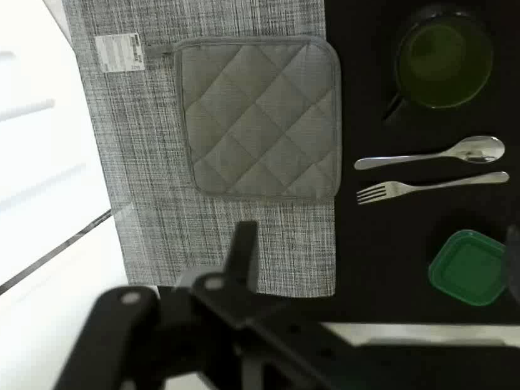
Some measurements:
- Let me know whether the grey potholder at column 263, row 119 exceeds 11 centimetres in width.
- yes
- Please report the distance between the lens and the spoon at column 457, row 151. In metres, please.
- It's about 0.537 metres away.
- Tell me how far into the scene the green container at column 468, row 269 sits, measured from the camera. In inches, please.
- Somewhere near 22.2 inches.
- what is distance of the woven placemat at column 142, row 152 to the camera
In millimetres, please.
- Its depth is about 625 millimetres.
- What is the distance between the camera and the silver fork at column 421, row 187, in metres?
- Looks like 0.568 metres.
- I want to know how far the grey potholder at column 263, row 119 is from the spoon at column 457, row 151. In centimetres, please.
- About 23.8 centimetres apart.
